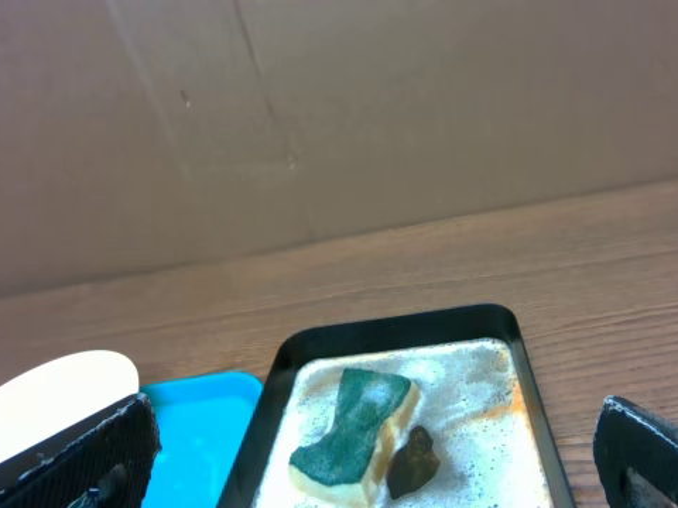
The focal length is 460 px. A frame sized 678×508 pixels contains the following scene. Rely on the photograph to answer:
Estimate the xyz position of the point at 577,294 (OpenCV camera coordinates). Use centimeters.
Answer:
(21.4, 3.6, 39.6)

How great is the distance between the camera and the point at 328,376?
0.356m

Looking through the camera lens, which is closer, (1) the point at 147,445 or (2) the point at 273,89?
(1) the point at 147,445

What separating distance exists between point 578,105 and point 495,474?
0.444 metres

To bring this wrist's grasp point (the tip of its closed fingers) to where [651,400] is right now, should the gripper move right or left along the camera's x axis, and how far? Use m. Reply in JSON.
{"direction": "right", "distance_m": 0.195}

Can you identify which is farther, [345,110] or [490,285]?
[345,110]

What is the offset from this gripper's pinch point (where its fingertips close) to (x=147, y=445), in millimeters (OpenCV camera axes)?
(-46, 4, 1)

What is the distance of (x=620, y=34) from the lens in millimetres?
475

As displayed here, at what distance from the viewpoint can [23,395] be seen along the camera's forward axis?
43.9 centimetres

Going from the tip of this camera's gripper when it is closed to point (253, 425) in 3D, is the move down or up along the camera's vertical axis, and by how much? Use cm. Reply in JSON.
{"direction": "down", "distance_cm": 8.4}

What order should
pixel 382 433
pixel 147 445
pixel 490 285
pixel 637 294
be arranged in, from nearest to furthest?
1. pixel 147 445
2. pixel 382 433
3. pixel 637 294
4. pixel 490 285

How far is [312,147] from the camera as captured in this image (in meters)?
0.596

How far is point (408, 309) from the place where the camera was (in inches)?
17.61

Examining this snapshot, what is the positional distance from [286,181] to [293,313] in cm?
20.5

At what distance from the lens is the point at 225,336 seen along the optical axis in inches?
19.65

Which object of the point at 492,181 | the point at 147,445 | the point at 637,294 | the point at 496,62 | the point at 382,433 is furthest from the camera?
the point at 492,181

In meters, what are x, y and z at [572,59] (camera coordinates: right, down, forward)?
(0.264, -0.220, 0.495)

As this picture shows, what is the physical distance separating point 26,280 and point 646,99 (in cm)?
94.8

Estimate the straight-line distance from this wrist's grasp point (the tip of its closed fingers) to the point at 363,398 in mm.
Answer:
219

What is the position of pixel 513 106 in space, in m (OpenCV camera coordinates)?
(0.209, -0.176, 0.531)

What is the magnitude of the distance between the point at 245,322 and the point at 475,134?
13.93 inches

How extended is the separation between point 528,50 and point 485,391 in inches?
15.43

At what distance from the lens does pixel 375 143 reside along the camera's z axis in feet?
1.902

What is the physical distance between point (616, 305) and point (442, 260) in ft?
0.632

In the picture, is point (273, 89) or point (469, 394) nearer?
point (469, 394)

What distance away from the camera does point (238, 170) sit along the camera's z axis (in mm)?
626

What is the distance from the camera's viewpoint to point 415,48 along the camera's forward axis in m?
0.518
